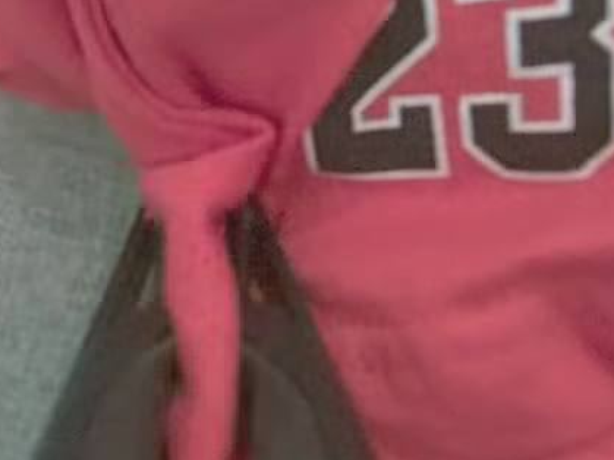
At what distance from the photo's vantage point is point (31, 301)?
0.300 ft

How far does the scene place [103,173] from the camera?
0.315 feet

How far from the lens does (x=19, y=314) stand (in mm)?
91

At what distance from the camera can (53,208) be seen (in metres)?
0.094
